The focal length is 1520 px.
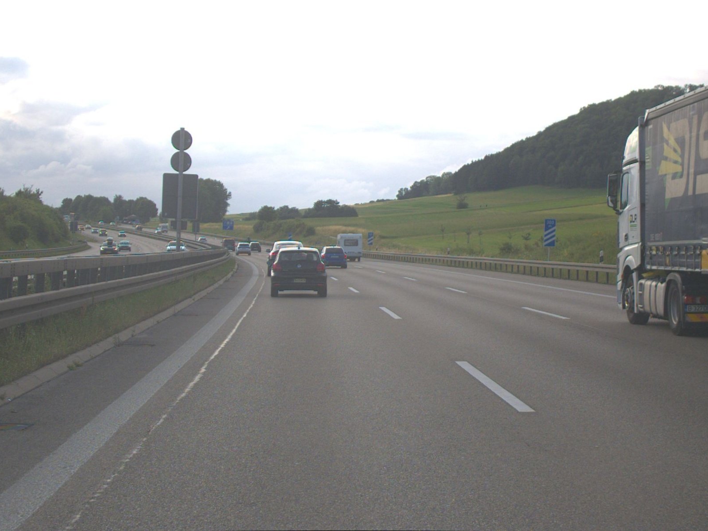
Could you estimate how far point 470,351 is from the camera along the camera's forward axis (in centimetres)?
2223

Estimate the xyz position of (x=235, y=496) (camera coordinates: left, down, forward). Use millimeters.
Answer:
(733, 1416, 9346)

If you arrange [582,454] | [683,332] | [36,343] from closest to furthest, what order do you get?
[582,454] → [36,343] → [683,332]

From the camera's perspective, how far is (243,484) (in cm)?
978

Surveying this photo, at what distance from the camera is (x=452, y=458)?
36.1 feet

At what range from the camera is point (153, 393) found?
1558 cm

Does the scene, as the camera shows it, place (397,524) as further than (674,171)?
No

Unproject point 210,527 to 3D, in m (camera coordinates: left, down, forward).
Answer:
(0.79, 1.42, 8.30)

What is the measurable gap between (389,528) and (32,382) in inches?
316

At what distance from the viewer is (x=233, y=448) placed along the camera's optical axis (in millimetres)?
11516

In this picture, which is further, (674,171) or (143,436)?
(674,171)

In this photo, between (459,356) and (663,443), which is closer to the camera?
(663,443)

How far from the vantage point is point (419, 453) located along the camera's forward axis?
444 inches

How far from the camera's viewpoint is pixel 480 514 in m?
8.83

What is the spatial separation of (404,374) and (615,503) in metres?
9.04

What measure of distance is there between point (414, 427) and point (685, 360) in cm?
874

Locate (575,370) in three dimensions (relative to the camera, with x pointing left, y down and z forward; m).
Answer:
(-2.77, 1.30, 19.04)

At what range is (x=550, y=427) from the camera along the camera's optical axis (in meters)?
12.9

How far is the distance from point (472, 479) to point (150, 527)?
2.63m

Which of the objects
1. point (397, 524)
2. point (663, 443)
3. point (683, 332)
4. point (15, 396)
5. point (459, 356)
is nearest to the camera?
point (397, 524)

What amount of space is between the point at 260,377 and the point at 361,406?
346cm

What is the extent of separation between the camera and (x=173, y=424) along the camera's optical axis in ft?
42.6

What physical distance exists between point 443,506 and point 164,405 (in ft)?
19.1
